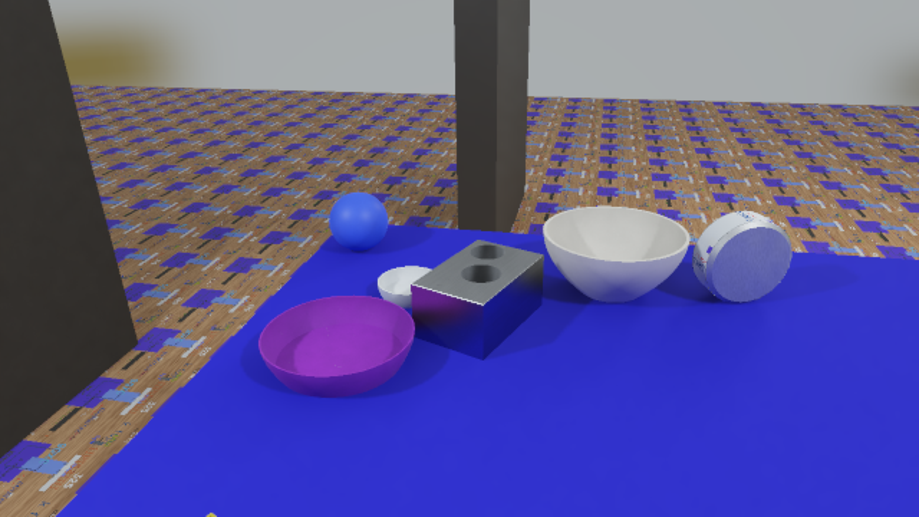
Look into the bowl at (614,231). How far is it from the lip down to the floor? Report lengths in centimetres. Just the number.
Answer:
6.0
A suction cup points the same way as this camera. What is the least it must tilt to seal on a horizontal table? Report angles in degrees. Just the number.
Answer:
65
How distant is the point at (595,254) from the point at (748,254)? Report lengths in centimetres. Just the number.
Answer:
15.4
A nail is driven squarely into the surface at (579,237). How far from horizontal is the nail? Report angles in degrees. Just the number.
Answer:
30
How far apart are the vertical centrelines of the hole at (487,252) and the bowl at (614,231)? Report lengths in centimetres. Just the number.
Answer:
12.7
